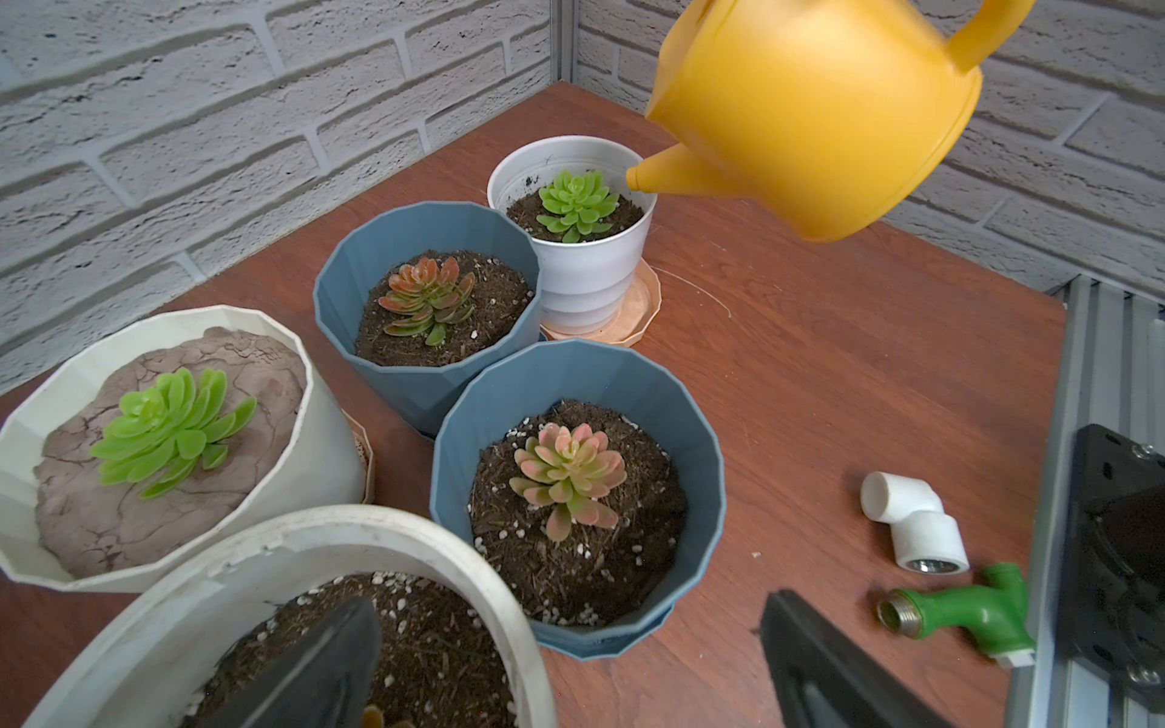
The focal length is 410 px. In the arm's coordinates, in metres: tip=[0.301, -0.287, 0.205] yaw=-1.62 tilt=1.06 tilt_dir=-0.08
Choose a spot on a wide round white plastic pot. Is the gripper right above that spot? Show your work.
Wide round white plastic pot: pixel (317, 474)
Spot straight below the gripper: (559, 647)
Gap right in the image ≈ -0.128 m
Gap up in the image ≈ 0.069 m
Image right, in the arm's axes = (cos(yaw), sin(yaw)) = (cos(-1.62), sin(-1.62)) = (-0.049, -0.999)
Image up, in the arm's axes = (-sin(yaw), cos(yaw)) = (0.999, -0.049)
Move = gap right × image right + gap up × image up = -0.128 × (-0.049, -0.999) + 0.069 × (0.999, -0.049) = (0.075, 0.124) m
Target = tip + move = (0.301, -0.287) + (0.075, 0.124) = (0.376, -0.163) m
Distance to move = √(0.075² + 0.124²) = 0.145 m
Lined up (within 0.02 m)? 0.145 ≥ 0.02, so no
